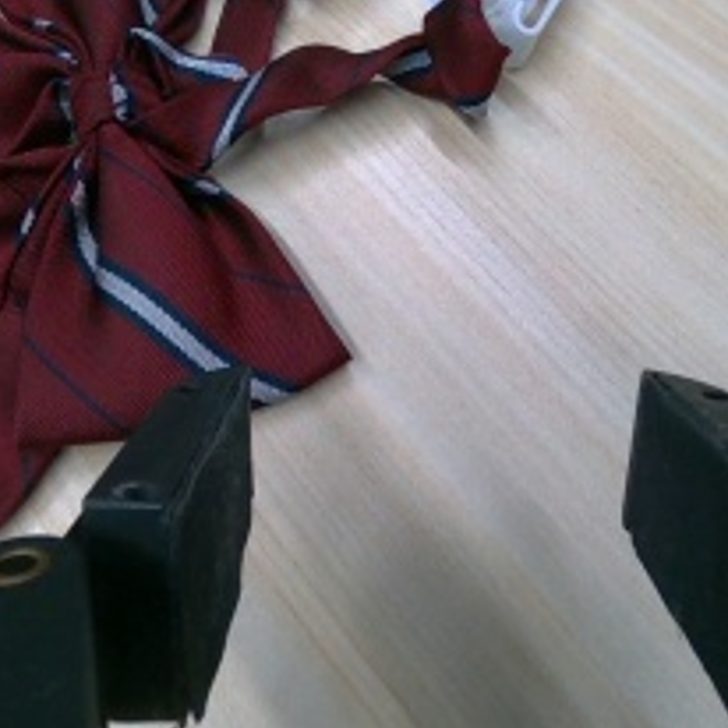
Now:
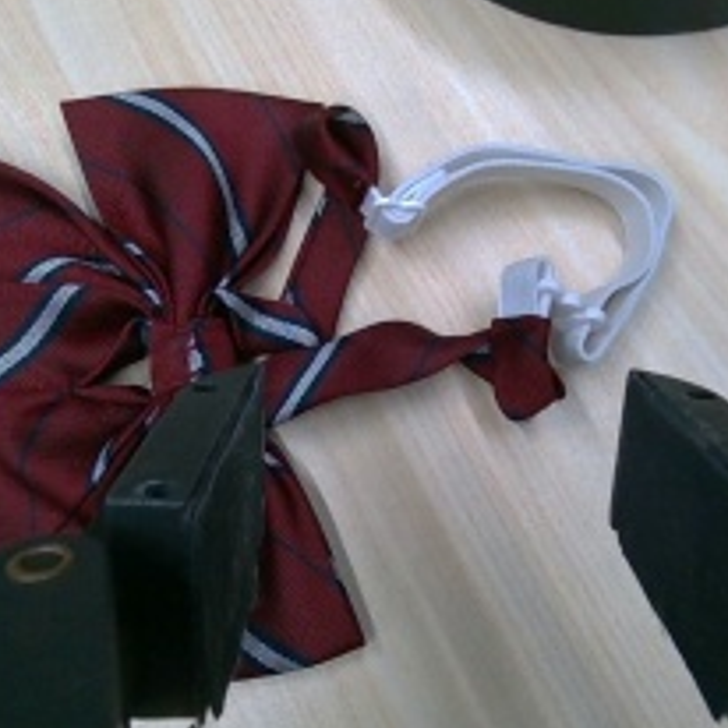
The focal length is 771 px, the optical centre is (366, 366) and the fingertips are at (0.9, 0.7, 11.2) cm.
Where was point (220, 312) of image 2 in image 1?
[141, 57]
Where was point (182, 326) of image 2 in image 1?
[101, 70]
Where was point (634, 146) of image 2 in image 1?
out of view
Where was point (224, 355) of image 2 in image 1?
[148, 93]
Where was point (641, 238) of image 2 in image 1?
out of view
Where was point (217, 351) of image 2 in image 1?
[141, 89]
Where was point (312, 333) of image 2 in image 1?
[241, 68]
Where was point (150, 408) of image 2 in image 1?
[74, 153]
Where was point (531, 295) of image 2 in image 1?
out of view
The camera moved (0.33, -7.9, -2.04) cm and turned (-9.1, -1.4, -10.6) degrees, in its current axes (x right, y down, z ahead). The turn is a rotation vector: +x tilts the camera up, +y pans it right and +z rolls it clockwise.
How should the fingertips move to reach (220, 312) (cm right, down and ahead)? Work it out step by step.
In image 1: (141, 57)
Lens distortion: small
With the camera's turn undone = (141, 57) rotated by (9.1, 1.4, 10.6) degrees = (220, -132)
Disparity in y = -132 − 312 = -444 px
Pixels from centre = -132 − 366 = -498 px
Depth = (focal length × move down − pixels from centre × move ahead) ÷ disparity = (771 × (-7.9) − (-498) × (-2.04)) ÷ (-444) = (-6090.9 − 1015.92) ÷ (-444) = -7106.82 ÷ (-444) = 16.0 cm
Right of the camera = (x − centre x) × depth ÷ focal length = (220 − 366) × 16.0 ÷ 771 = -3.0 cm
Down from the camera = (y − centre y) × depth ÷ focal length = (312 − 366) × 16.0 ÷ 771 = -1.1 cm
From the fingertips = (right, down, depth) − fingertips = (-3.0, -1.1, 16.0) − (0.9, 0.7, 11.2) = (-3.9, -1.8, 4.8) cm
Between the fingers? no
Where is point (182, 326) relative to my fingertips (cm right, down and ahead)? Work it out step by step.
In image 1: (101, 70)
Lens distortion: small
With the camera's turn undone = (101, 70) rotated by (9.1, 1.4, 10.6) degrees = (176, -125)
Disparity in y = -125 − 326 = -451 px
Pixels from centre = -125 − 366 = -491 px
Depth = (focal length × move down − pixels from centre × move ahead) ÷ disparity = (771 × (-7.9) − (-491) × (-2.04)) ÷ (-451) = (-6090.9 − 1001.64) ÷ (-451) = -7092.54 ÷ (-451) = 15.7 cm
Right of the camera = (x − centre x) × depth ÷ focal length = (182 − 366) × 15.7 ÷ 771 = -3.7 cm
Down from the camera = (y − centre y) × depth ÷ focal length = (326 − 366) × 15.7 ÷ 771 = -0.8 cm
From the fingertips = (right, down, depth) − fingertips = (-3.7, -0.8, 15.7) − (0.9, 0.7, 11.2) = (-4.6, -1.5, 4.5) cm
Between the fingers? no
